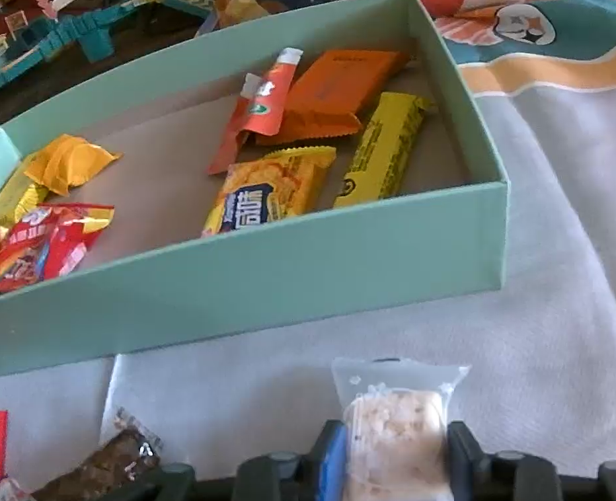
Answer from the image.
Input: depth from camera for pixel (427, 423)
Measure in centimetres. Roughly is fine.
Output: 13 centimetres.
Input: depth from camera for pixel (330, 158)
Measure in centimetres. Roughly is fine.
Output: 26 centimetres.
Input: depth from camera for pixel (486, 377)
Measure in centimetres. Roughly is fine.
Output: 17 centimetres.
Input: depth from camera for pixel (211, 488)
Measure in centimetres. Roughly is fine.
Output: 9 centimetres.
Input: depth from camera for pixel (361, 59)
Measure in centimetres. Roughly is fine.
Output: 32 centimetres.
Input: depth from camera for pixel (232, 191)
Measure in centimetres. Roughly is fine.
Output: 25 centimetres.
